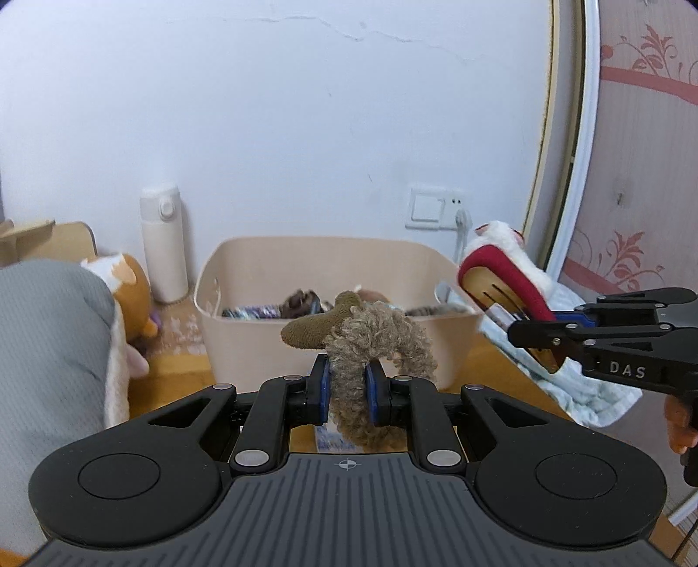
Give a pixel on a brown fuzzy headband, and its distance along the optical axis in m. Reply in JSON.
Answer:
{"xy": [379, 344], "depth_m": 0.142}

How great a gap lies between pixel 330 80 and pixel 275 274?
1.084ft

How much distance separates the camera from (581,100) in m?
0.608

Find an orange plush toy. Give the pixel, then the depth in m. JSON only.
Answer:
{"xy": [130, 284], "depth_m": 0.336}

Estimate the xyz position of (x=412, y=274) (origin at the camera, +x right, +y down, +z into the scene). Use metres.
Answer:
(0.093, -0.020, 0.479)

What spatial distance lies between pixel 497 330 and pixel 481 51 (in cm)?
57.3

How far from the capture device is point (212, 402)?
0.278 ft

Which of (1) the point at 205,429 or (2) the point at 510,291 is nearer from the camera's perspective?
(1) the point at 205,429

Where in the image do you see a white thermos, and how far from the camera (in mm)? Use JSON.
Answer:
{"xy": [161, 248], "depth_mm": 418}

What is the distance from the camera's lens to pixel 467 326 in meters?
0.304

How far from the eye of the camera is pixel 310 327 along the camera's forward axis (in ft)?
0.505

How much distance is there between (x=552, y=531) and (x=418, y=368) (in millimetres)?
113

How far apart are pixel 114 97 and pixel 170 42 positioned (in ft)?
0.392

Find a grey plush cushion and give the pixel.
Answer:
[47, 331]

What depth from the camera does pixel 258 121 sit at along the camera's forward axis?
17.75 inches

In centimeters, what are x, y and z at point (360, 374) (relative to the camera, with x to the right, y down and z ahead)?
(0.4, 3.6, 13.3)

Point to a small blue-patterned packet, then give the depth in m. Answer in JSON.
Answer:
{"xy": [327, 436], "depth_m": 0.276}

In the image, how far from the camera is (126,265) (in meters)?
0.341

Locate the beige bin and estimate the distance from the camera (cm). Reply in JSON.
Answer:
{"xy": [244, 349], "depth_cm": 26.5}

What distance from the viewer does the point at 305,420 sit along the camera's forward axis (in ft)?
0.324

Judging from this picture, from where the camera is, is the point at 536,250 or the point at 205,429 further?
the point at 536,250

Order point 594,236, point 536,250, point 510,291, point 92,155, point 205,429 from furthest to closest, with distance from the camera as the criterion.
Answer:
1. point 536,250
2. point 594,236
3. point 92,155
4. point 510,291
5. point 205,429

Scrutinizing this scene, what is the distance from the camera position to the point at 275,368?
0.921 feet
